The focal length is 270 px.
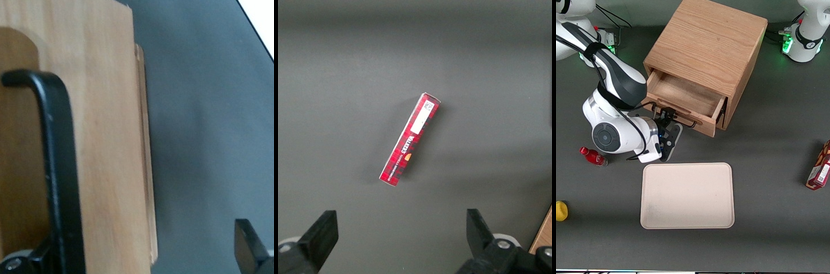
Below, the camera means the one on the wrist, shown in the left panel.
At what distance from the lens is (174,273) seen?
0.414 metres

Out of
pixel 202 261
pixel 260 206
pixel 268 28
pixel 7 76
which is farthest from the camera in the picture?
pixel 202 261

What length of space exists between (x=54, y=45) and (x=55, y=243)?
103mm

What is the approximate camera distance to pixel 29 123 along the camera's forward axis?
14.5 centimetres

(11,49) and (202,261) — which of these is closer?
(11,49)

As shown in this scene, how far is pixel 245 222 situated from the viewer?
0.411 ft

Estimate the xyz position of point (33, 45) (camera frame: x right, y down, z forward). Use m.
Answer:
(-0.053, -0.048, 0.146)

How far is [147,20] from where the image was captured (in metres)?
0.391

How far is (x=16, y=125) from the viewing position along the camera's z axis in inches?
5.54

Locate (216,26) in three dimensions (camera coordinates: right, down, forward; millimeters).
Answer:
(102, -142, 331)

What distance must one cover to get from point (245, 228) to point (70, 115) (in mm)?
95

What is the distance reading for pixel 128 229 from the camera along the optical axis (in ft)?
0.640

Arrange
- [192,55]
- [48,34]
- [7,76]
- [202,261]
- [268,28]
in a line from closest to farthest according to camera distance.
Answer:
[7,76], [48,34], [268,28], [192,55], [202,261]

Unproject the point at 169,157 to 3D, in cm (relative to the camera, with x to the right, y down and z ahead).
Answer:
(4.8, 3.0, 39.6)

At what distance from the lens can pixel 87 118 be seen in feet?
0.561

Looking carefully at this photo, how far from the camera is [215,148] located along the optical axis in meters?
0.351

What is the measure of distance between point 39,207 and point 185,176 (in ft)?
0.870

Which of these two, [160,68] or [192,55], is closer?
[192,55]

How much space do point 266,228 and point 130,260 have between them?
21.2 cm

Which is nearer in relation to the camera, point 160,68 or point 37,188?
point 37,188

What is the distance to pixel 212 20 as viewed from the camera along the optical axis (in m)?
0.333

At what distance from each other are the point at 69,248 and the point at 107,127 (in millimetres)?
86
